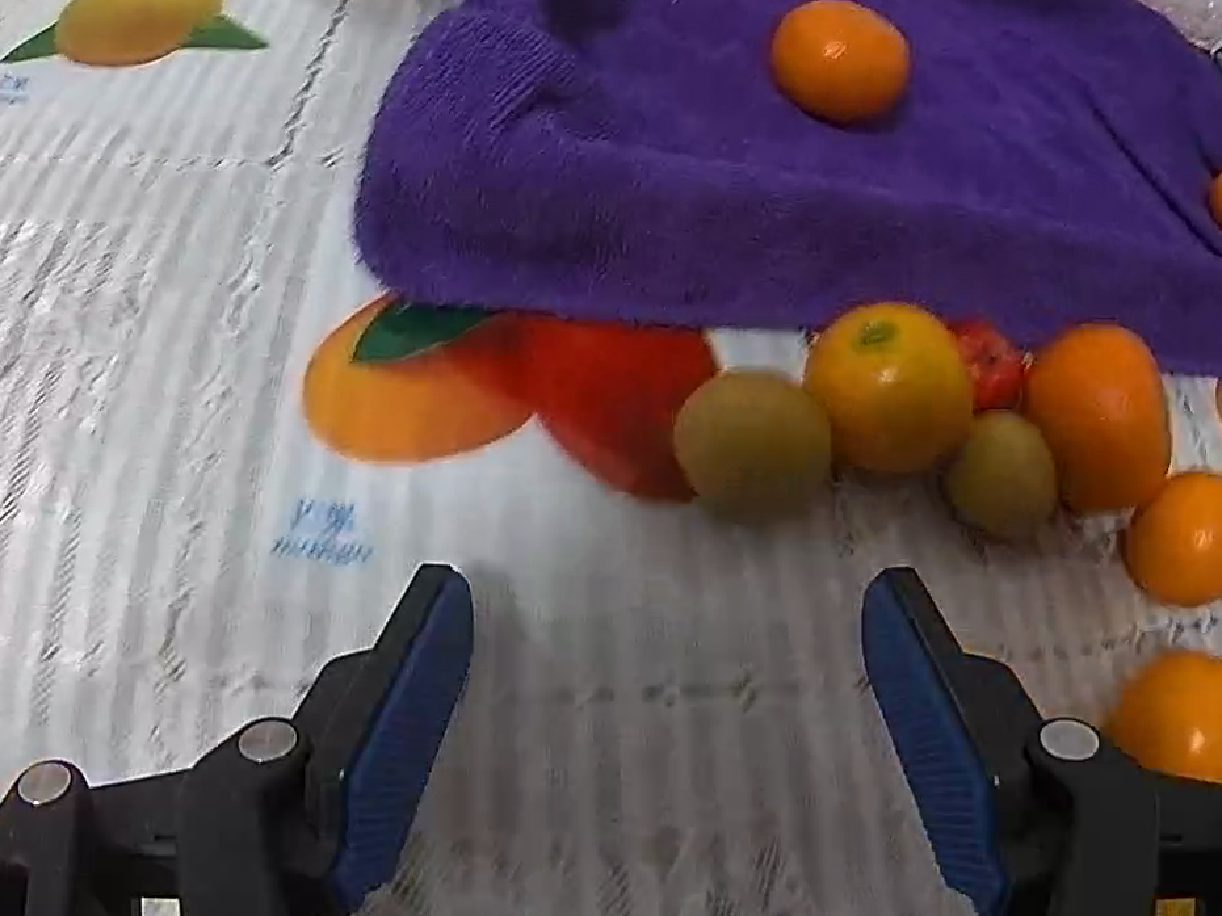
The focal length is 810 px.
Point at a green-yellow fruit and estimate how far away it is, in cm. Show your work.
Location: (748, 435)
Edges: (674, 445), (831, 445)
Span in pixels = 831 - 674 = 157 px
Physical span ≈ 2.8 cm
Distance = focal length × physical span / span in pixels = 810 × 2.8 / 157 = 14.4 cm
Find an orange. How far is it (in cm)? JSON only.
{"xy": [1193, 534], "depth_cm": 14.4}
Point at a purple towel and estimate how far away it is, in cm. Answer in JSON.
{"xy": [588, 143], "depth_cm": 13.9}
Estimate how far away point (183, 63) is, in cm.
18.6
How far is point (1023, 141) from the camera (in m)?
0.256
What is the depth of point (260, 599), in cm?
11.6
